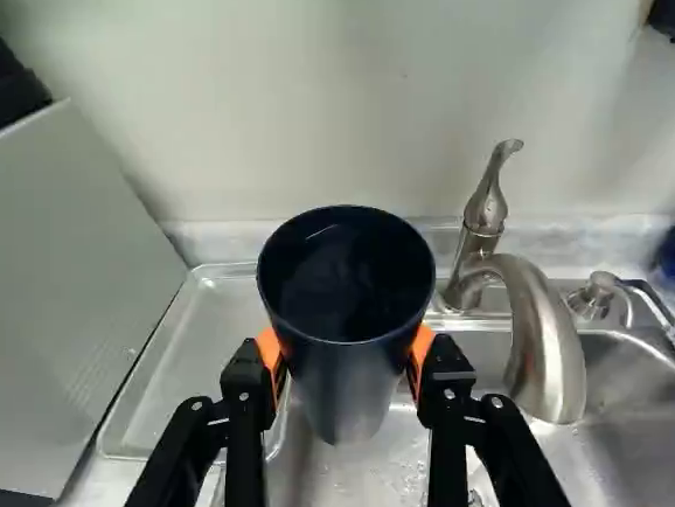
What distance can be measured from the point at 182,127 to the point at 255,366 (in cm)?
40.7

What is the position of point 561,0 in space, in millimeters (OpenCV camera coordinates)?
(224, -254, 281)

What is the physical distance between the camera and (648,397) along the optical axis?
360 mm

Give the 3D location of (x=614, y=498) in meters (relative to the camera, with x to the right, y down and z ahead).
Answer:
(0.415, 0.365, 0.365)

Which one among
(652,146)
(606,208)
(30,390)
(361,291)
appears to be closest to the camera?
(361,291)

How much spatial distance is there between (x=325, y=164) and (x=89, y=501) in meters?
0.52

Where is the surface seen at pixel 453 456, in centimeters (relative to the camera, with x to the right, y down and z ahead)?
(4.1, 7.2, 9.2)

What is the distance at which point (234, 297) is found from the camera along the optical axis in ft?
1.68

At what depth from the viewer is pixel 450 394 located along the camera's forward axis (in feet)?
0.38

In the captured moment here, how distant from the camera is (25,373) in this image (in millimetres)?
265

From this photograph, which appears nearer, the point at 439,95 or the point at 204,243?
the point at 439,95

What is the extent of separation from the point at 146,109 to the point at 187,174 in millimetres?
98

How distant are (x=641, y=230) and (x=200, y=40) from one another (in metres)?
0.67

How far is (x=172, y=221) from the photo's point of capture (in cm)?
52.9

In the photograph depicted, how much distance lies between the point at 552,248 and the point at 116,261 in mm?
656

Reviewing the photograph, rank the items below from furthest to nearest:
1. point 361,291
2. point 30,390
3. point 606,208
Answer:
point 606,208 → point 30,390 → point 361,291

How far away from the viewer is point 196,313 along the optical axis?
490 mm

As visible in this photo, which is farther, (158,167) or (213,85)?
(158,167)

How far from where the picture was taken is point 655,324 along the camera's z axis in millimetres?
383

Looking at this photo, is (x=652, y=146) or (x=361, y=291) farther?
(x=652, y=146)

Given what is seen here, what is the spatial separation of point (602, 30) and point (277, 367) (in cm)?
45.4

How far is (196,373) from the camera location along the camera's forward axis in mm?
405

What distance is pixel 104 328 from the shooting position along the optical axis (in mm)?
354
